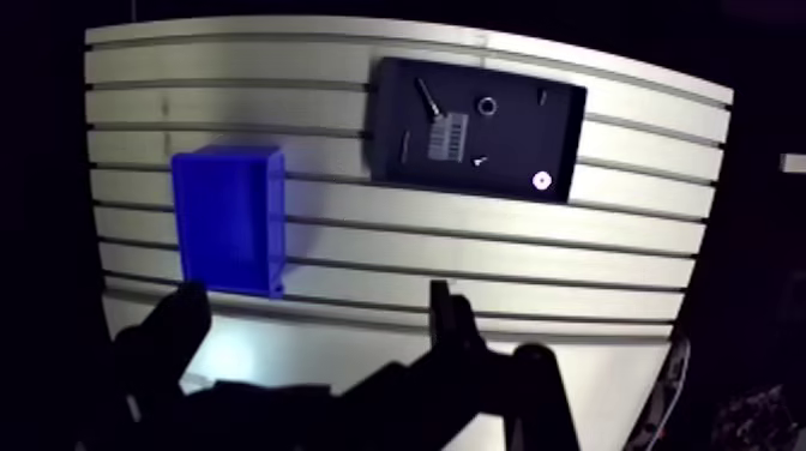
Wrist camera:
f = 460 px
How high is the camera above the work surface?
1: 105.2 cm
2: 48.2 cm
2
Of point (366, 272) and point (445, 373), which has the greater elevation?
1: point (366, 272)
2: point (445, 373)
2
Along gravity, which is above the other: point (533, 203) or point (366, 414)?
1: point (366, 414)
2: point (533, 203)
1
